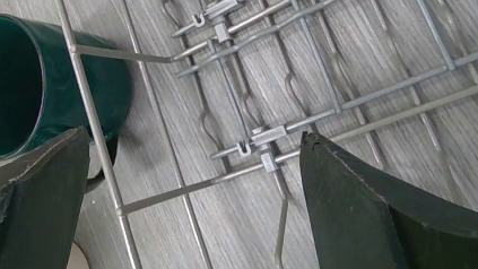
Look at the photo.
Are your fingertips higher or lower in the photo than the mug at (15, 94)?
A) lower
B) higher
A
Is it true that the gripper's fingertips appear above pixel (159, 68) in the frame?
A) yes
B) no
B
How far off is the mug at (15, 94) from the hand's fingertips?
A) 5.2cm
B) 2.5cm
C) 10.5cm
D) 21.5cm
D
